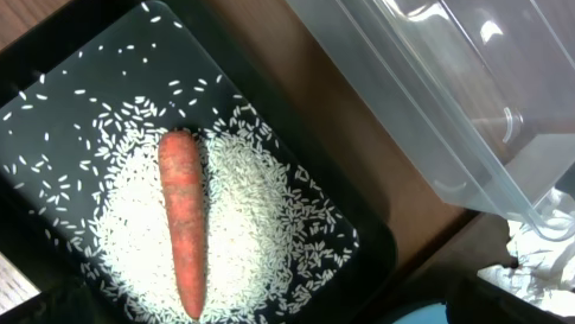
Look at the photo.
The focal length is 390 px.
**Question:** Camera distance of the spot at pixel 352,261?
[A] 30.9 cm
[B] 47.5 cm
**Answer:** A

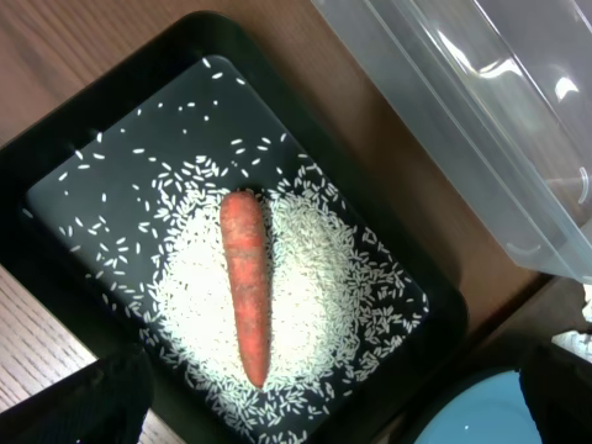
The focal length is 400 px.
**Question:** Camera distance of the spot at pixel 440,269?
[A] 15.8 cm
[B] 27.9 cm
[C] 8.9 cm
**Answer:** B

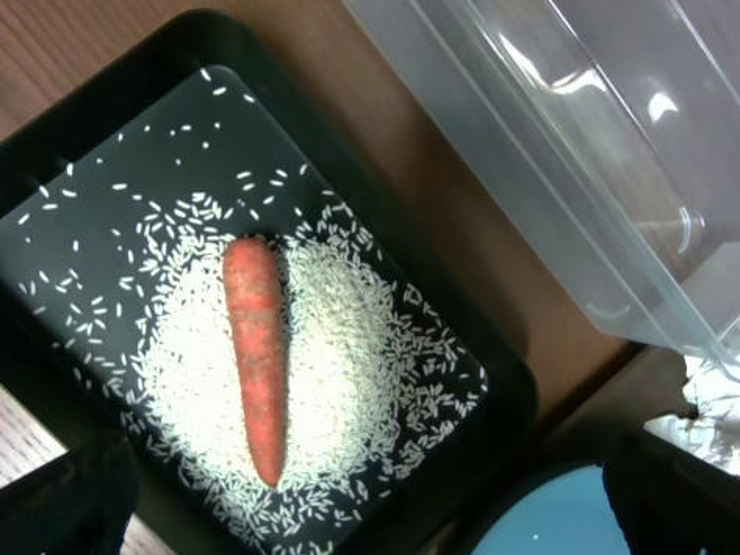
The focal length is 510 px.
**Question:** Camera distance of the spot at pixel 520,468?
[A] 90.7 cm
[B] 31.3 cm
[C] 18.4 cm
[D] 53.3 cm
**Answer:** B

